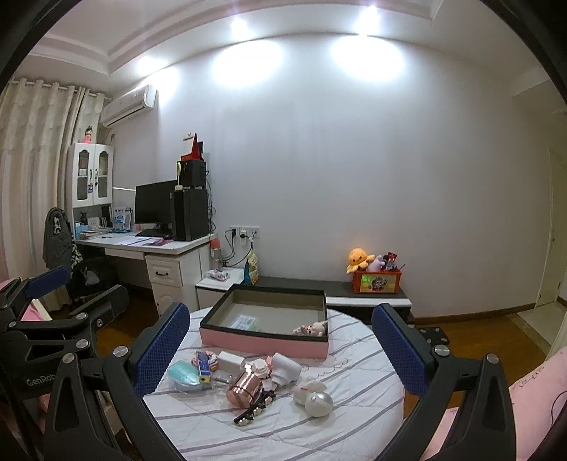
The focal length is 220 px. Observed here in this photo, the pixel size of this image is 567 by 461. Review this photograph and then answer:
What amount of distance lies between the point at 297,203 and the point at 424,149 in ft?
3.567

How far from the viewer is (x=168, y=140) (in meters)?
1.671

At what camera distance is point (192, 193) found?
141.2cm

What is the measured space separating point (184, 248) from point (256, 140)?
94.4 cm

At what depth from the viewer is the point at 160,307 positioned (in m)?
1.349

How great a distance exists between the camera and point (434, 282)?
4.725ft

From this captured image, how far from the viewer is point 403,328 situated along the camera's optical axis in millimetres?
84

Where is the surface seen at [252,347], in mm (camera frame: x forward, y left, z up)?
(417, 56, -217)

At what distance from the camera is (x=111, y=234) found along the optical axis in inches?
68.74

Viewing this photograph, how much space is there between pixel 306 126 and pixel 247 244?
1.000 meters

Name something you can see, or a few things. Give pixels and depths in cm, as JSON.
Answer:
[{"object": "white pearly bunny", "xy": [315, 397], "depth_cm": 25.9}, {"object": "rose-gold cup", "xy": [246, 388], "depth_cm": 28.3}, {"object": "striped cloth", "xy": [212, 425], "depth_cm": 22.9}, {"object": "small doll", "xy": [312, 329], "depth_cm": 43.1}, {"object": "teal case", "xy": [184, 374], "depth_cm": 30.2}, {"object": "pink-sided open box", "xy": [264, 342], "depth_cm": 41.0}]

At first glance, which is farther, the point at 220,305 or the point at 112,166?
the point at 112,166

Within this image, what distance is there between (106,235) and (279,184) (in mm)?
1794

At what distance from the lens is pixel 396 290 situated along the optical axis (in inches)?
51.93

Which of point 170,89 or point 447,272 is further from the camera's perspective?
point 170,89

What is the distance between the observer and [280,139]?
1.490 meters

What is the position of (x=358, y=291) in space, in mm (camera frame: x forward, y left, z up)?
(1377, -537, -327)
